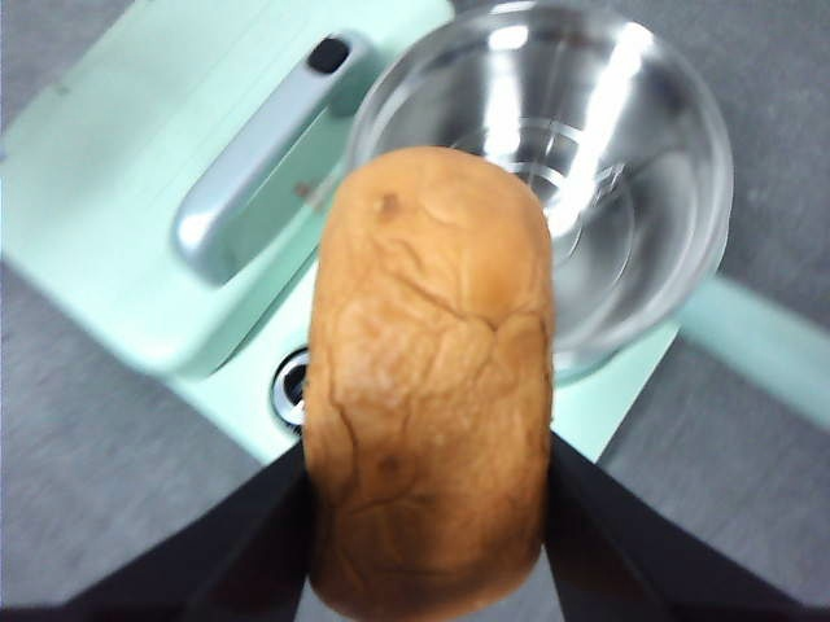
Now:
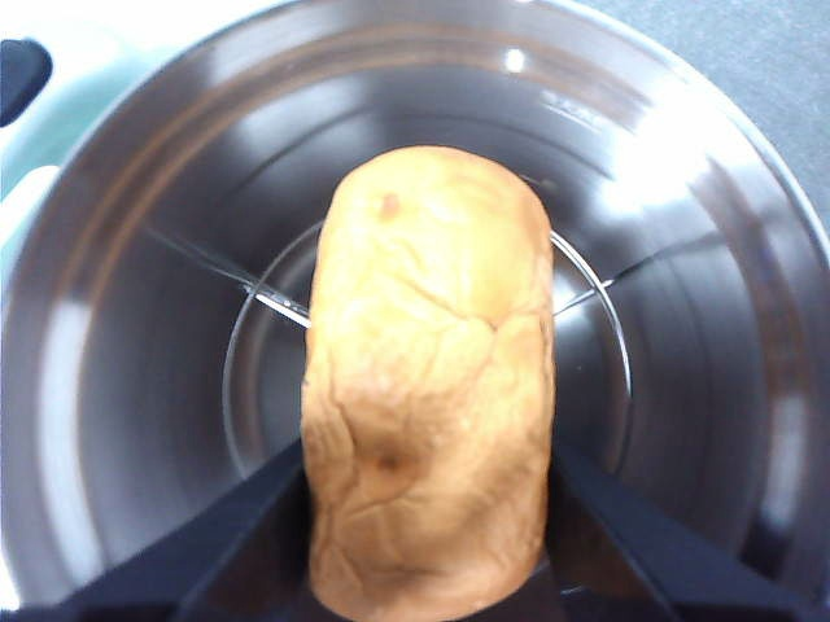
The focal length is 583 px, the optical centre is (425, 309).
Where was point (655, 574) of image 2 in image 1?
on the gripper
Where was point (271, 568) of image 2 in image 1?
on the gripper
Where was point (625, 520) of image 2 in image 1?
on the gripper
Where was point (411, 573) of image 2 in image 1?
moved
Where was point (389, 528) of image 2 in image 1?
moved
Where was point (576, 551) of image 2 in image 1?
on the gripper
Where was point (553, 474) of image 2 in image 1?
on the gripper
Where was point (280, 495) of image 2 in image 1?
on the gripper
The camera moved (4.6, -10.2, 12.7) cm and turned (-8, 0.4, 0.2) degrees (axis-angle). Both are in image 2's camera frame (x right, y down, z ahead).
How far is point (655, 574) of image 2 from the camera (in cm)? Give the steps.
In image 1: it moves with the camera, so can't triangulate
Estimated depth ≈ 7.2 cm
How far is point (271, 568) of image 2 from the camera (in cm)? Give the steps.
In image 1: it moves with the camera, so can't triangulate
Estimated depth ≈ 9.2 cm
